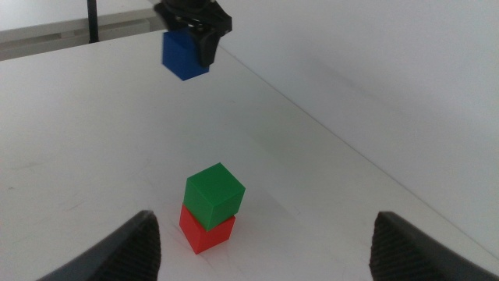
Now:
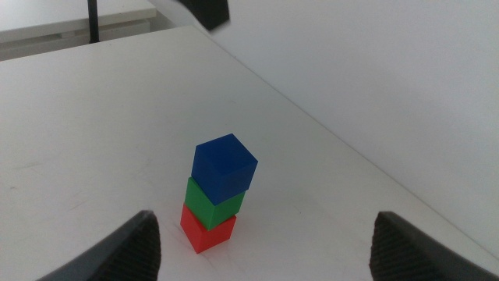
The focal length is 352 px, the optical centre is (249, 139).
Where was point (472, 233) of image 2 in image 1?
[472, 233]
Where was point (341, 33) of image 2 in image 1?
[341, 32]
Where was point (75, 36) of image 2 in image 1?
[74, 36]
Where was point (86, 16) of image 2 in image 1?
[86, 16]
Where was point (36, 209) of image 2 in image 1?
[34, 210]
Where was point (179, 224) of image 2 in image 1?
[178, 224]
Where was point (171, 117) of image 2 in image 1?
[171, 117]
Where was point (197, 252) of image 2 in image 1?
[196, 253]
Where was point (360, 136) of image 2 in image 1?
[360, 136]
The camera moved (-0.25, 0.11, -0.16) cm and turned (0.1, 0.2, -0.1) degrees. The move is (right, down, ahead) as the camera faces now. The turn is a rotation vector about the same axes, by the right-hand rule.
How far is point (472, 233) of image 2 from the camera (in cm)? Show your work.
Match in image 1: (472, 233)
Lens distortion: small
Corrected for the turn = (472, 233) rotated by (-0.1, -0.2, 0.1) degrees = (470, 234)
Parallax in x = 470 - 472 = -2 px, too small to triangulate
Depth by eye ≈ 58.6 cm
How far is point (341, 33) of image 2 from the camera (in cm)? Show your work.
Match in image 1: (341, 32)
Lens distortion: small
Corrected for the turn = (341, 32) rotated by (-0.1, -0.2, 0.1) degrees = (340, 33)
Parallax in x = 340 - 341 = -1 px, too small to triangulate
Depth by eye ≈ 62.1 cm
